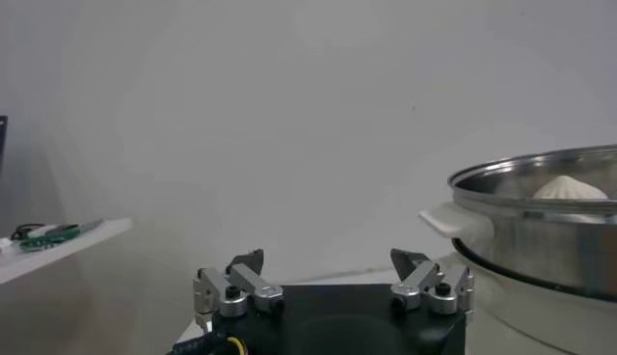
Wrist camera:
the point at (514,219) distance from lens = 25.6 cm
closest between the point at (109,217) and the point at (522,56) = the point at (522,56)
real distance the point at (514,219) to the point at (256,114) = 50.0 cm
